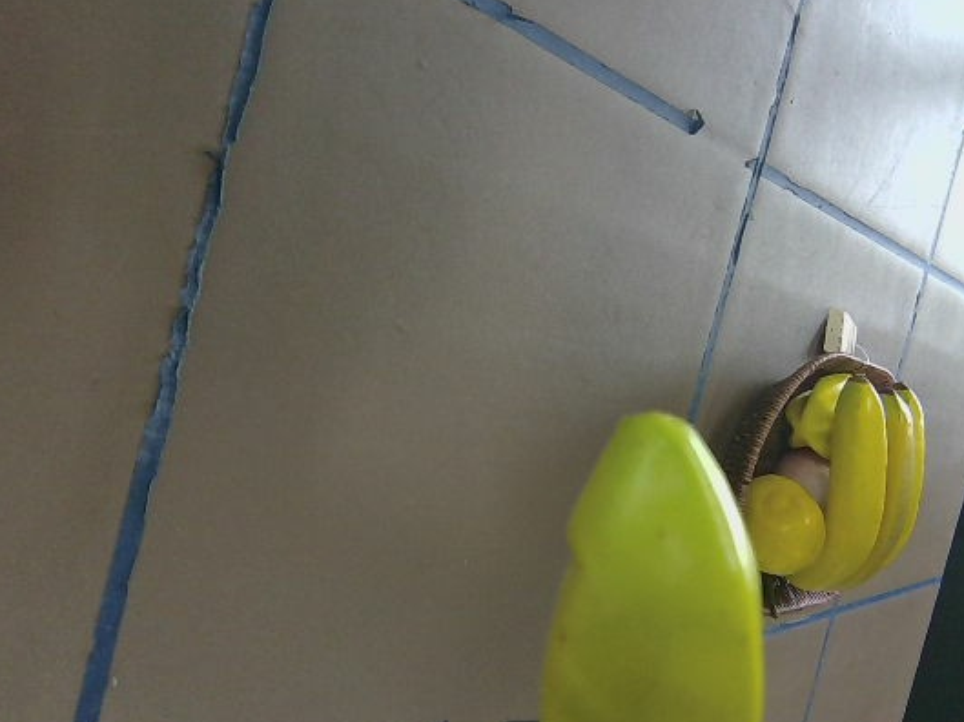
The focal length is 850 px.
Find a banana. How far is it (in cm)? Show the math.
Position in the image: (855, 498)
Endpoints: (824, 590), (877, 395)
Apparent size = √((877 - 824)² + (590 - 395)²) = 202 px
Actual size ≈ 16.0 cm
Distance from the camera = focal length · actual size / apparent size = 850 · 16.0 / 202 = 67.3 cm
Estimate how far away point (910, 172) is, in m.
0.846
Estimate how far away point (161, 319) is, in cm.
33.1
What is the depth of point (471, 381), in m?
0.461
